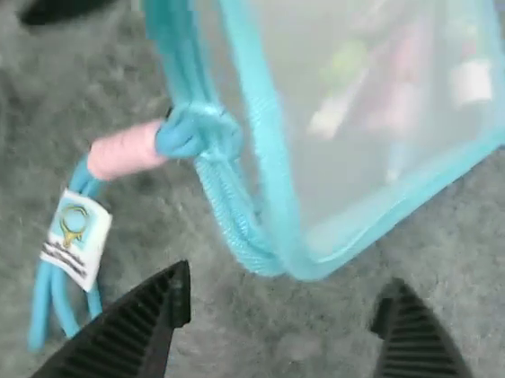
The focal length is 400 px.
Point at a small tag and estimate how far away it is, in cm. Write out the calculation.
Position in the image: (75, 243)
Endpoints: (65, 271), (92, 200)
Apparent span = sqrt((92 - 65)^2 + (271 - 200)^2) = 76 px
Physical span: about 2.8 cm
Depth = focal length * physical span / apparent span = 400 * 2.8 / 76 = 14.7 cm
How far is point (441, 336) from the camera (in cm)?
9.7
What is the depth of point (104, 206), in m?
0.19
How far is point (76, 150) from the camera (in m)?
0.19
